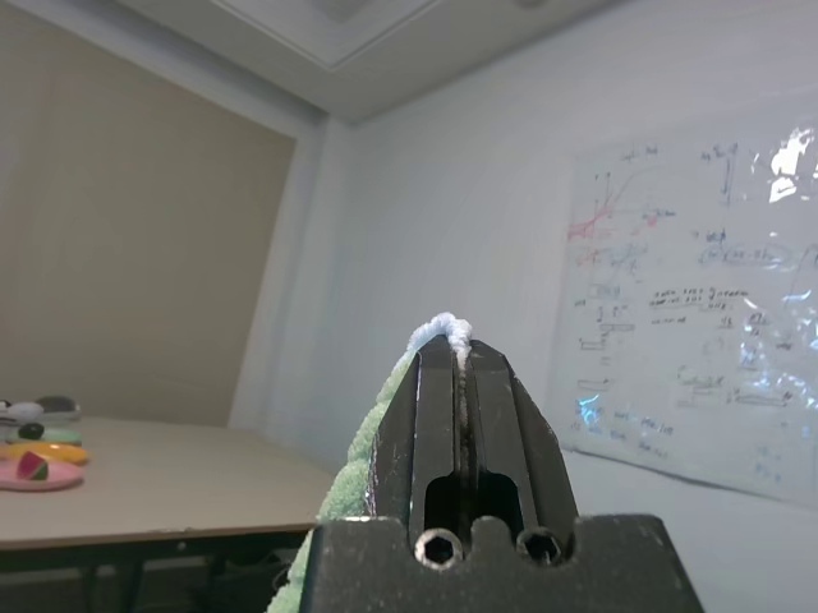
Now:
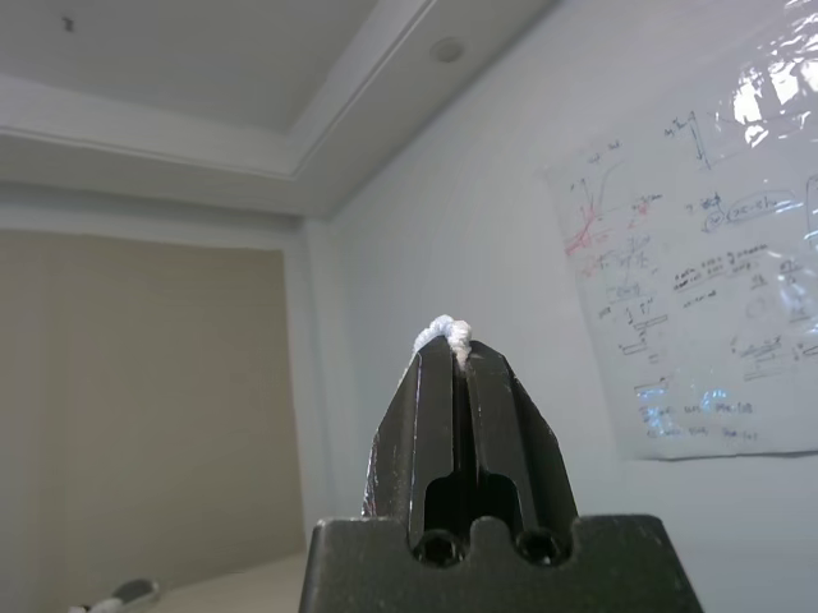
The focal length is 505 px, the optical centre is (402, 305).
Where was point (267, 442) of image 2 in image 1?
[223, 317]
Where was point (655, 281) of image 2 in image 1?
[635, 291]
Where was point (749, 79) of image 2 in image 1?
[801, 134]
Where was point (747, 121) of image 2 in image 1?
[780, 172]
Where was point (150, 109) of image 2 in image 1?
out of view
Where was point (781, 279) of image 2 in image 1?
[747, 328]
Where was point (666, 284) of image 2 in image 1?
[645, 297]
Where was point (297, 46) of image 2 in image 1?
out of view
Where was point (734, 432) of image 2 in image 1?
[648, 446]
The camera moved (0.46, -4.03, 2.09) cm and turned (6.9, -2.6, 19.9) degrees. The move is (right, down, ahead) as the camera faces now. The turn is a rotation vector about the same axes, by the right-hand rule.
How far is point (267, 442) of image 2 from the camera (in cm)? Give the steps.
Match in image 1: (223, 317)
Lens distortion: small
Without the rotation = (223, 317) rotated by (-6.9, 2.6, -19.9) degrees = (270, 433)
Shift in y = 433 - 442 = -9 px, too small to triangulate
Estimated depth ≈ 223.7 cm
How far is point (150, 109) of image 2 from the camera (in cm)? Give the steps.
Match in image 1: out of view, so can't triangulate
Estimated depth ≈ 199.7 cm
